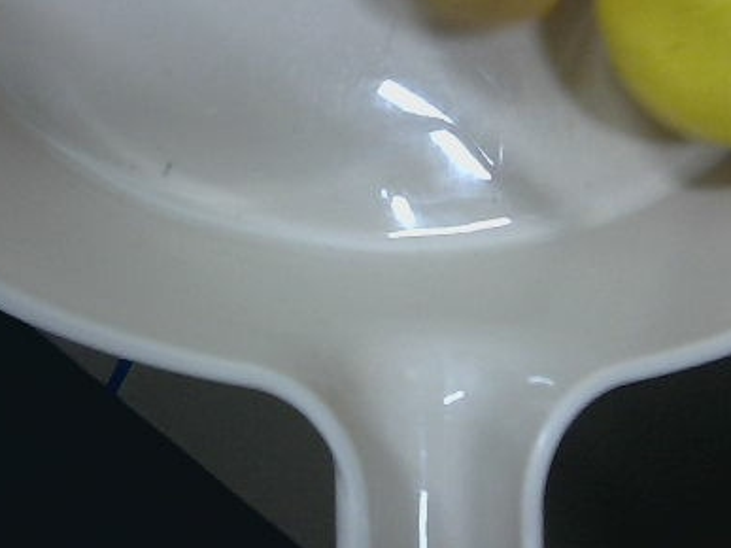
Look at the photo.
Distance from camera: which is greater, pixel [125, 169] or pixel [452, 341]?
pixel [125, 169]

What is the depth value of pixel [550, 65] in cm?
18.2 cm

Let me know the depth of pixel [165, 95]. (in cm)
18.0 cm

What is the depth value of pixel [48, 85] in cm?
17.7 cm

